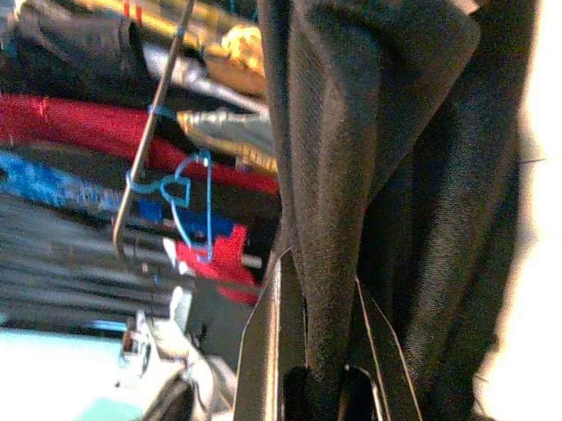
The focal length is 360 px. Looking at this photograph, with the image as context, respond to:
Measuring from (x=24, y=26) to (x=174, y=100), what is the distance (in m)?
0.338

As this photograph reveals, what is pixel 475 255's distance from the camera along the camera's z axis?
85 mm

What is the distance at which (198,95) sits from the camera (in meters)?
0.885

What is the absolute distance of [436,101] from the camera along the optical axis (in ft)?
0.237

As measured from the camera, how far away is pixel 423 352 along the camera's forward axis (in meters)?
0.086

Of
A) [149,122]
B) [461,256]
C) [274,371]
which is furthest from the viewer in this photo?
[149,122]

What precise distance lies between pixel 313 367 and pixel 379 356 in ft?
0.038

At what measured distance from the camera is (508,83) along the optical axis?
0.087 metres

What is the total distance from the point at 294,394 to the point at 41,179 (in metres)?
0.919

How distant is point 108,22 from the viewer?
2.564 ft

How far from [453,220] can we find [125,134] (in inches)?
33.45

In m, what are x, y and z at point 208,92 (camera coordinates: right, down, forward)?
(-0.177, -0.291, 0.878)

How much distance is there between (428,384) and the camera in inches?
3.46

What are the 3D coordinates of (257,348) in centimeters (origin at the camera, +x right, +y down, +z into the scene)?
(-0.4, 2.5, 6.4)

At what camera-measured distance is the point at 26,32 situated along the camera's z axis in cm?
77.9

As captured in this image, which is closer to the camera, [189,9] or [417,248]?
[417,248]

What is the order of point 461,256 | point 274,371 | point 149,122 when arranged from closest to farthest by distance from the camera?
point 274,371, point 461,256, point 149,122

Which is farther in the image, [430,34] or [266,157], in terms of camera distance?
[266,157]

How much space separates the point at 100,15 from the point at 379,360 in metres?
1.000

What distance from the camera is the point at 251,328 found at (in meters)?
0.068

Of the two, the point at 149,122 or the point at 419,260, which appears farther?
the point at 149,122

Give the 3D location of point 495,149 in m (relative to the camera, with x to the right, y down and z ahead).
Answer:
(0.052, -0.015, 0.086)

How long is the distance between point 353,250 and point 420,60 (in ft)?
0.122
